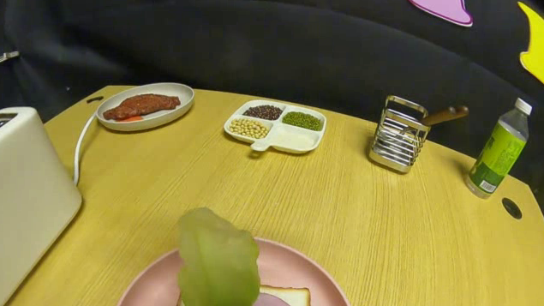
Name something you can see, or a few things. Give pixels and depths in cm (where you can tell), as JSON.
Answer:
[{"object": "metal rack", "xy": [400, 134], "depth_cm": 41.7}, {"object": "round wooden table", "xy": [410, 243], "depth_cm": 29.6}, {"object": "green bottle", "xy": [499, 151]}, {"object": "pale green leaf", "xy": [216, 275]}]

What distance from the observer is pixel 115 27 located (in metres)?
0.62

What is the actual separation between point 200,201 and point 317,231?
0.469 ft

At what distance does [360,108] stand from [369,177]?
0.28 metres

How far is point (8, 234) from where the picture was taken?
0.17 meters

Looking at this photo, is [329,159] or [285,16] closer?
[329,159]

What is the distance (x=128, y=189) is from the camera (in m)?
0.33

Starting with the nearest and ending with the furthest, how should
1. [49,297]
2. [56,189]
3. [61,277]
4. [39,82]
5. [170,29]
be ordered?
[49,297]
[61,277]
[56,189]
[170,29]
[39,82]

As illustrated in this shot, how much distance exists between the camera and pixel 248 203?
1.072 ft

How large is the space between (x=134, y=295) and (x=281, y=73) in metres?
0.58

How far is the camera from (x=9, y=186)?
0.574 ft

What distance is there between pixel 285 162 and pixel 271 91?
311mm

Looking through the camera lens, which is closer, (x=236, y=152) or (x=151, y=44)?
(x=236, y=152)

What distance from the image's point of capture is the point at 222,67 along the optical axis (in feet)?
2.13

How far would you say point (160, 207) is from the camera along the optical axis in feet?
1.00

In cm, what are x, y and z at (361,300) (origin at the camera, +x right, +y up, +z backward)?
(9.2, -15.3, -22.5)

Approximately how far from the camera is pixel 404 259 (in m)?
0.27

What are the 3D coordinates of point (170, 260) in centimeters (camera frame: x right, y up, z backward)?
(-8.6, -10.2, -21.0)
